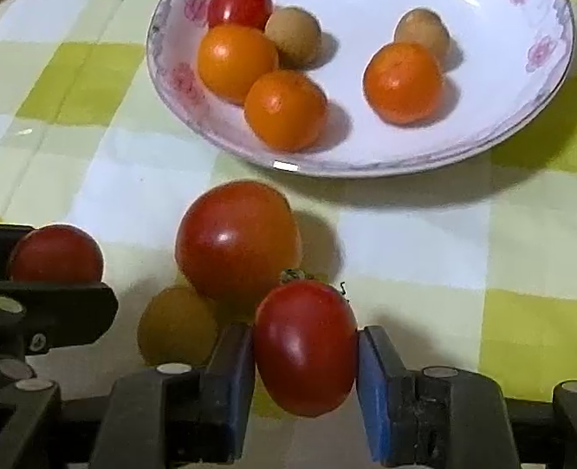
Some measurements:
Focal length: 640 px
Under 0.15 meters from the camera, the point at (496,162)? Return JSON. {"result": false}
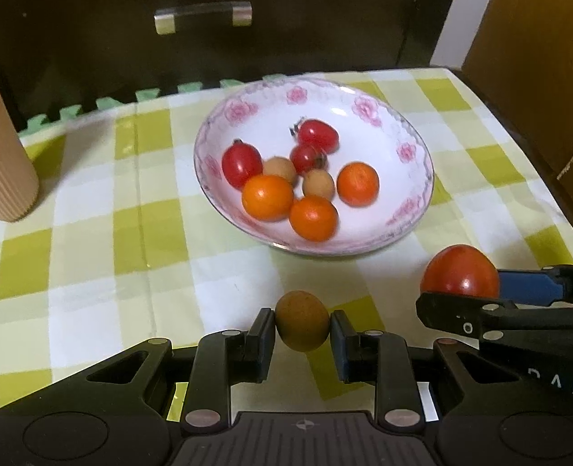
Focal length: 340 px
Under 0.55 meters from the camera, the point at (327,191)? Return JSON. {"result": true}
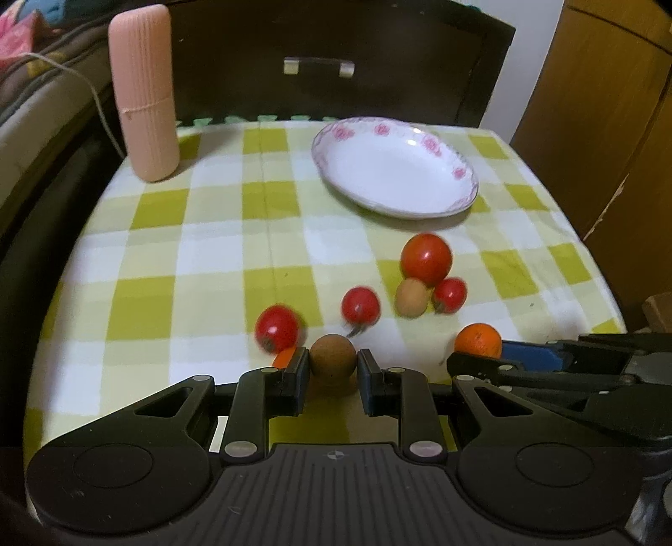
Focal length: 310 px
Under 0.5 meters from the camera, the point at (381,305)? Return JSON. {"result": true}
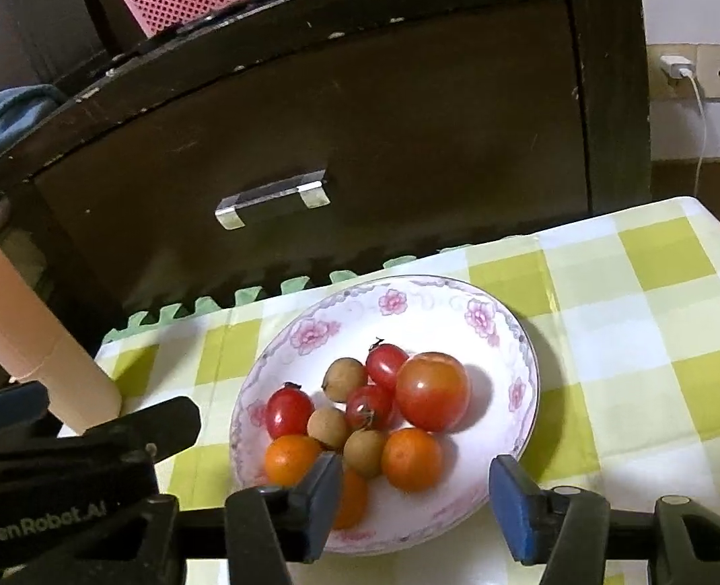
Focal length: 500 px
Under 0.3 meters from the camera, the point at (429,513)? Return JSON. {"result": true}
